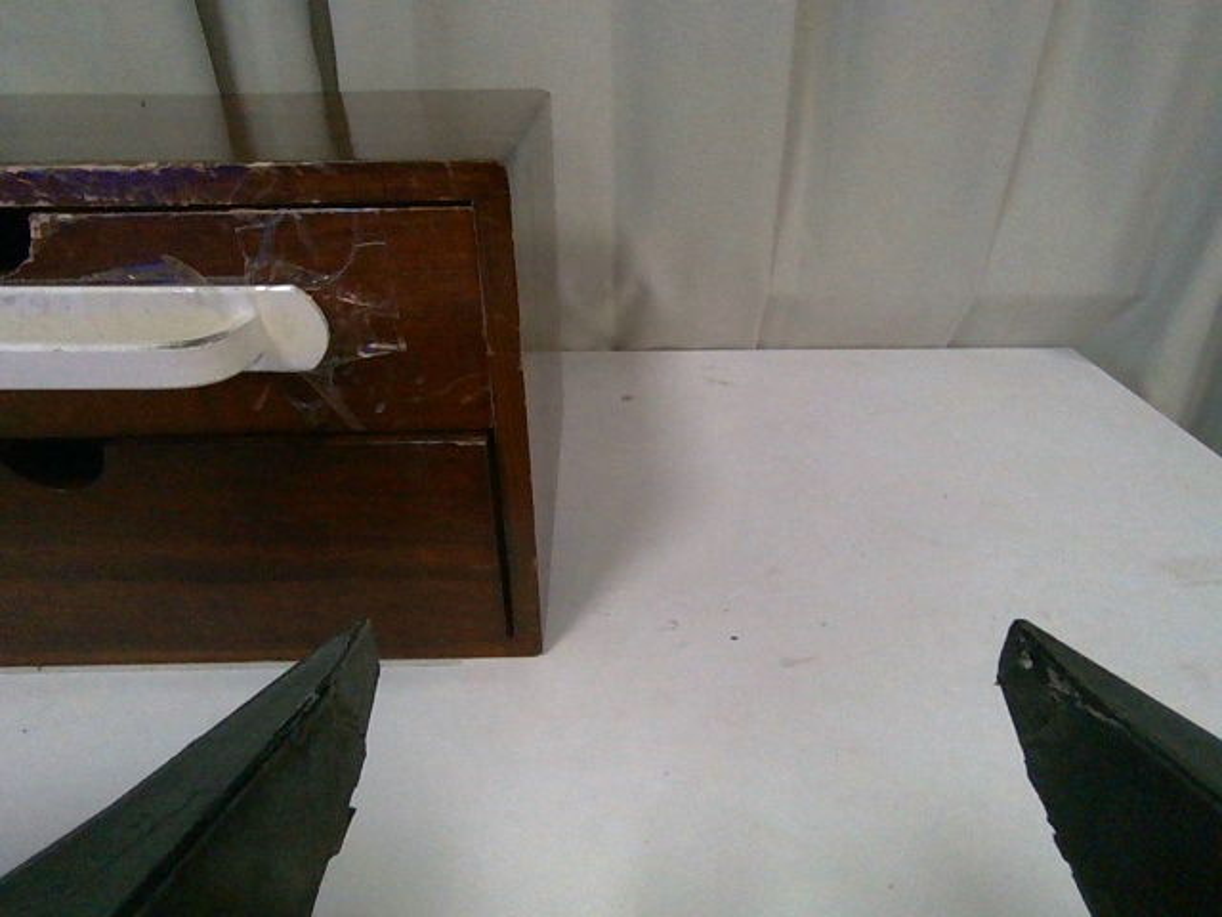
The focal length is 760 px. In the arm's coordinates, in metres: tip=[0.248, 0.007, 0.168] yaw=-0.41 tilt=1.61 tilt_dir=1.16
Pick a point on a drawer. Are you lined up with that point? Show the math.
Drawer: pixel (411, 392)
Spot straight below the gripper: below the image
Offset right in the image ≈ -0.080 m
Offset up in the image ≈ 0.174 m
Image right, in the arm's axes = (cos(yaw), sin(yaw)) = (cos(-0.41), sin(-0.41)) = (0.917, -0.399)
Image up, in the arm's axes = (-sin(yaw), cos(yaw)) = (0.399, 0.917)
Move = offset right * image right + offset up * image up = -0.080 * (0.917, -0.399) + 0.174 * (0.399, 0.917) = (-0.004, 0.191) m
New position = tip + move = (0.248, 0.007) + (-0.004, 0.191) = (0.244, 0.198) m
Distance to move = sqrt((-0.004)^2 + 0.191^2) = 0.191 m
Lined up (within 0.02 m)? 0.191 >= 0.02, so no
